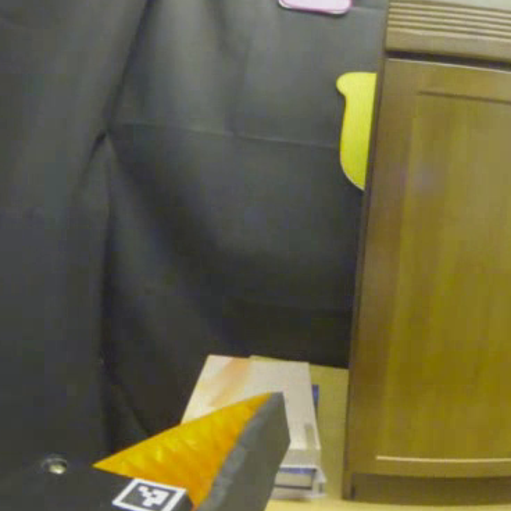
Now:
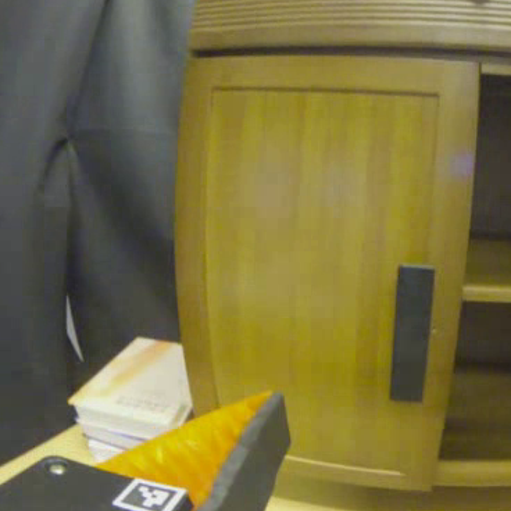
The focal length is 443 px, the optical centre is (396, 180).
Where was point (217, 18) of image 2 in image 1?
[421, 22]
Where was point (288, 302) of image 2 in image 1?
[482, 302]
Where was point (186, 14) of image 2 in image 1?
[246, 11]
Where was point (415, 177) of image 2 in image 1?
out of view
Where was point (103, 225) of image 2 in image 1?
[147, 229]
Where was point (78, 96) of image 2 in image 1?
[121, 88]
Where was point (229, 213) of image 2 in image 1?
[431, 218]
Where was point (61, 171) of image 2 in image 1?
[100, 169]
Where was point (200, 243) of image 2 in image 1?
[395, 249]
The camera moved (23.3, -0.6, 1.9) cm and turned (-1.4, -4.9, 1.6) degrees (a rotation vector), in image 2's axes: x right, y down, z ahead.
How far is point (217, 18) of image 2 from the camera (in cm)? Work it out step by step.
In image 1: (421, 22)
Lens distortion: too large to triangulate
Estimated depth: about 40.3 cm
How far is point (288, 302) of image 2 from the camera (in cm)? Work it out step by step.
In image 1: (482, 302)
Lens distortion: too large to triangulate
Estimated depth: about 40.6 cm
